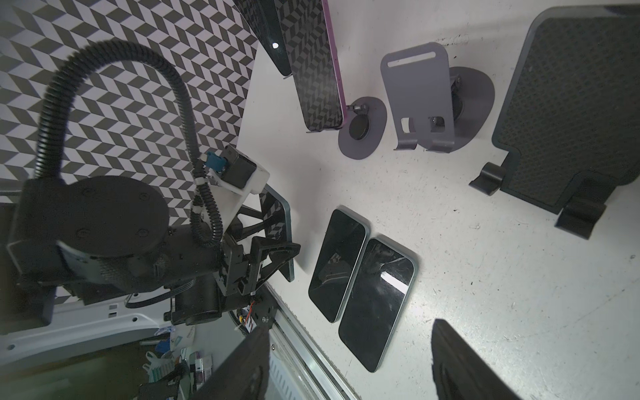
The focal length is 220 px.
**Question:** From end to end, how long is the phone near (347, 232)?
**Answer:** Roughly 14.6 cm.

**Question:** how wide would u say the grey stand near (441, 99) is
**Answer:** Roughly 10.2 cm.

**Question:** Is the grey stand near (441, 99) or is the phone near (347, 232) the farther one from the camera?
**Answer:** The phone.

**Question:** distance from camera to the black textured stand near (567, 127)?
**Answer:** Roughly 11.8 cm.

